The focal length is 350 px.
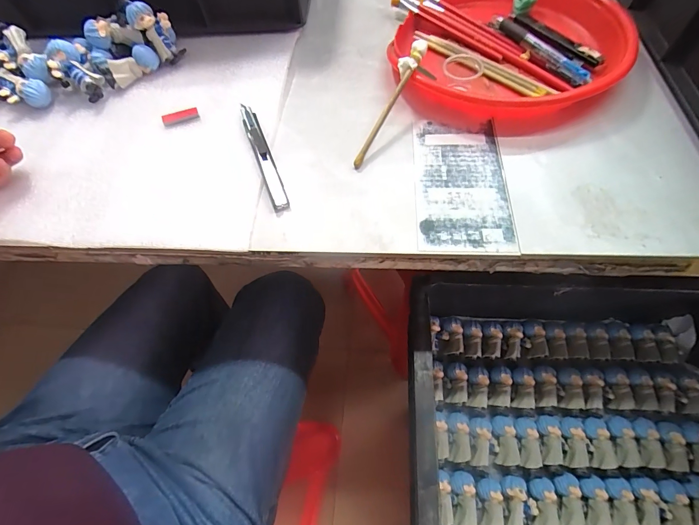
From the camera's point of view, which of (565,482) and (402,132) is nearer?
(402,132)

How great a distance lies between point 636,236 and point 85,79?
557 millimetres

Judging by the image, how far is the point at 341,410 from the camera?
96.3 cm

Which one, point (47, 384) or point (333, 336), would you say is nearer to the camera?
point (47, 384)

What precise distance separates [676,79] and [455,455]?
1.553 feet

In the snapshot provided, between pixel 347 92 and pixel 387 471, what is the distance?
861 millimetres

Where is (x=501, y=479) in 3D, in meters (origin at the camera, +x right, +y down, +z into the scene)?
(0.180, 0.256, 0.410)

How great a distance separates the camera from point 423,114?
1.200 ft

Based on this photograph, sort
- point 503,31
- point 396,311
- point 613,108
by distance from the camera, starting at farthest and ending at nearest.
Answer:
1. point 396,311
2. point 503,31
3. point 613,108

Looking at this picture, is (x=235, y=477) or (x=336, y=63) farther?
(x=336, y=63)

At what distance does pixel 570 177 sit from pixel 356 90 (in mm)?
234

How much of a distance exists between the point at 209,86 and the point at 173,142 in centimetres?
8.5

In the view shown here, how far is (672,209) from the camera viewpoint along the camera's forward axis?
28.7 centimetres

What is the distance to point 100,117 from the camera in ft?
1.284

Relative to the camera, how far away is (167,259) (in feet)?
1.017

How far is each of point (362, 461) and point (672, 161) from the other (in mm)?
873

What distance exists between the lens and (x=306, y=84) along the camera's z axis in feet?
1.320

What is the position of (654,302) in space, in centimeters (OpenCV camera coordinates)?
(38.3, 5.1, 43.4)

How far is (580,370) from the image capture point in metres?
0.463

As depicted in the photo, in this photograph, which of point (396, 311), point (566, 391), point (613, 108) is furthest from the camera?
point (396, 311)

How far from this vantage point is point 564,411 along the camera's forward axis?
0.439 m

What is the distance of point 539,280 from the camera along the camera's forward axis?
0.421 metres

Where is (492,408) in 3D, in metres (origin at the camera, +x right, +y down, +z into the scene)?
(0.182, 0.186, 0.444)
